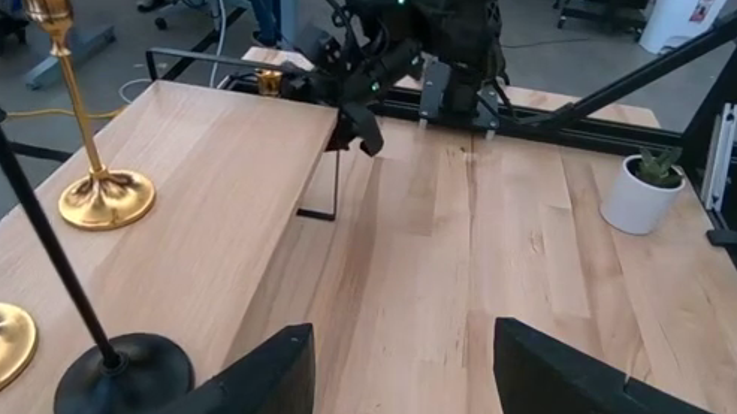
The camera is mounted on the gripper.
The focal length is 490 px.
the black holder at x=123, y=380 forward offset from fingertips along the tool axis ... 12.5 centimetres
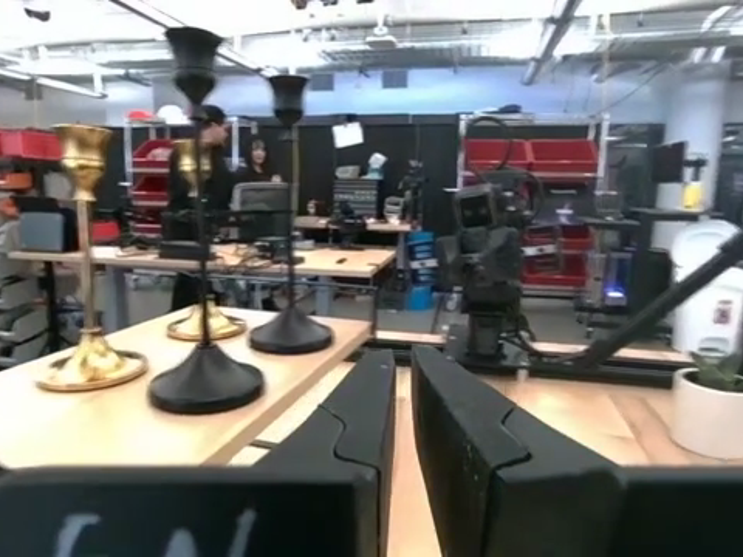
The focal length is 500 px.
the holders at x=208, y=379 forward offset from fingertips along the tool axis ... 15.5 centimetres
